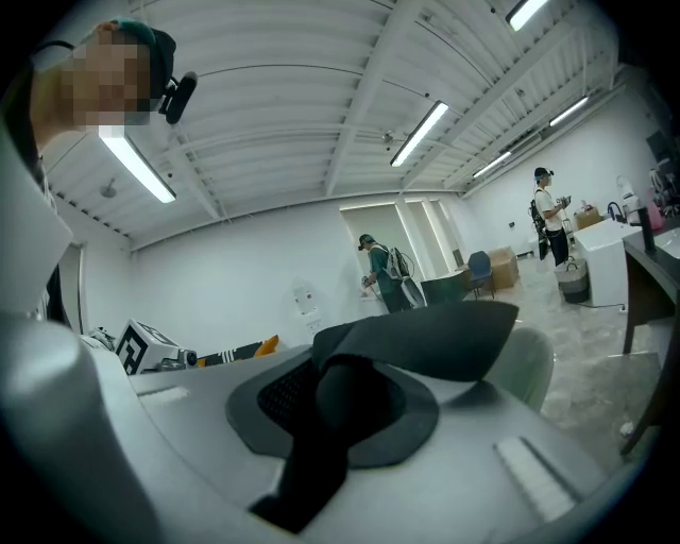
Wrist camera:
What's the additional depth of point 315,260 compared with point 204,167? Write numbers in words.
One hundred twenty-one centimetres
Where along the depth axis is point 188,267, counting from the camera? Write numbers in words.
Two hundred seven centimetres
What is the depth value of point 224,194? Write numbers in words.
One hundred ninety-nine centimetres
depth of point 327,228
Write numbers in words.
Two hundred eighty centimetres
For this image, determine the depth of point 403,205. Write numbers in words.
Three hundred forty-six centimetres
Range to point 323,244? Write numbers in words.
Two hundred seventy-one centimetres
how far between point 188,267 and point 403,205
Write numbers in words.
Four hundred forty-two centimetres
